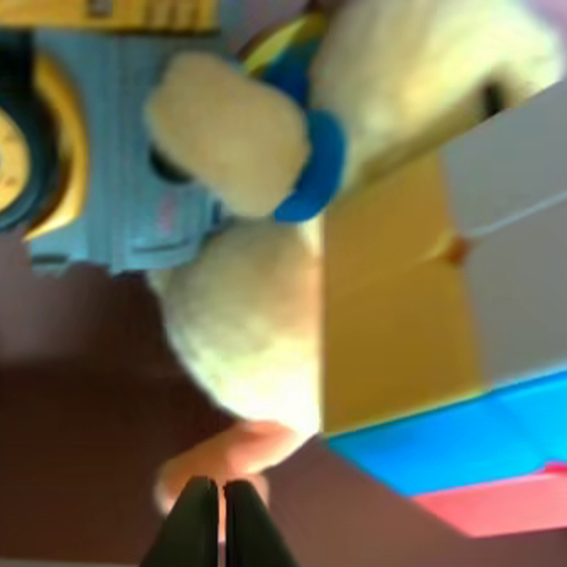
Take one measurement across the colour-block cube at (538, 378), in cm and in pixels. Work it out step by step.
True span: about 7.0 cm
Endpoints: (509, 111), (555, 527)
Span in the image = sqrt((555 - 509)^2 + (527 - 111)^2) = 419 px
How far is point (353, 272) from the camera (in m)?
0.094
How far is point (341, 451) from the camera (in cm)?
8.3
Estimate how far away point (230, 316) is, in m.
0.127
